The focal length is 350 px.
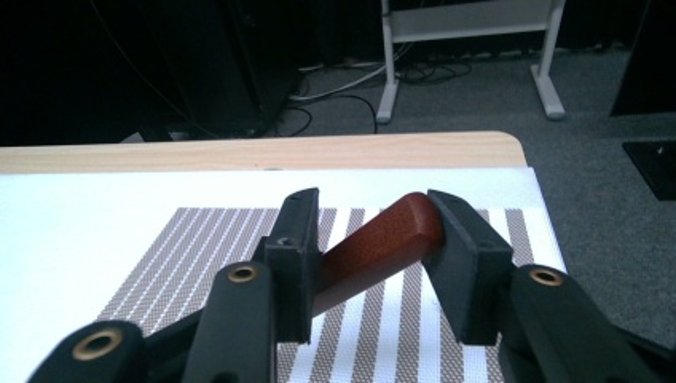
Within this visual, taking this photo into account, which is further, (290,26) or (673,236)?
(290,26)

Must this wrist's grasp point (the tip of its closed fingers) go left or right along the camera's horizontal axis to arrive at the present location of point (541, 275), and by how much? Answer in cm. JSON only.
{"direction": "right", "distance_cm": 3.2}

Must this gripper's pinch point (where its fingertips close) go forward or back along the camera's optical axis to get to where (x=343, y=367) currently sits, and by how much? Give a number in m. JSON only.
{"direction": "forward", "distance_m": 0.075}

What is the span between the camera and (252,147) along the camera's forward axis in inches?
16.08

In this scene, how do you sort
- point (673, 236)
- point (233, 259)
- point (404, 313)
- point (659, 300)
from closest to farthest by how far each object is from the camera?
point (404, 313) → point (233, 259) → point (659, 300) → point (673, 236)

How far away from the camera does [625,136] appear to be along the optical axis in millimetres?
1320

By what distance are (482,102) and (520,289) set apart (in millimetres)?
1798

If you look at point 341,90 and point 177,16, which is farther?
point 341,90

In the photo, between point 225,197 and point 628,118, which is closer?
point 225,197

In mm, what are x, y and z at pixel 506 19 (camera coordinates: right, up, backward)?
(805, 818, -1628)

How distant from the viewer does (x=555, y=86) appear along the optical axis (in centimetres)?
166.9

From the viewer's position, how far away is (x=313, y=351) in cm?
19.6

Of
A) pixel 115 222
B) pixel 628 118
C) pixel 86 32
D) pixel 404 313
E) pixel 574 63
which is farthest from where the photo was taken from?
pixel 574 63

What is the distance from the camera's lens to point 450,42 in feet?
6.666

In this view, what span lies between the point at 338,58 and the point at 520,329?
2286mm

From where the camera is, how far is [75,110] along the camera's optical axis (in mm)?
1262

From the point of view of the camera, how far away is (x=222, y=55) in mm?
1405

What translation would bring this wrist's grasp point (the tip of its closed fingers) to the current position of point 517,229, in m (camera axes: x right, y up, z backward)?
(0.114, -0.017, -0.122)

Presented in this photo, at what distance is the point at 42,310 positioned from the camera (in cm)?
25.3

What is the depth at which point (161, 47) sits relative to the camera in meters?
1.363

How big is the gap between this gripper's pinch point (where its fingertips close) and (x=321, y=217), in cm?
16.5

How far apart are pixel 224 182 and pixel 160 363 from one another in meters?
0.283

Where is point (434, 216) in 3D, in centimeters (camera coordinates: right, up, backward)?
(2.6, -0.6, -9.2)

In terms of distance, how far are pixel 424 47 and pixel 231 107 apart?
3.983 feet

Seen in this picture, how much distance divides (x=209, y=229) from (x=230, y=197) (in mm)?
39

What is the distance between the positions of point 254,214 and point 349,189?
0.273ft

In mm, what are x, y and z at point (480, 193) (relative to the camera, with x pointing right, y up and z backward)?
(110, -1, -265)
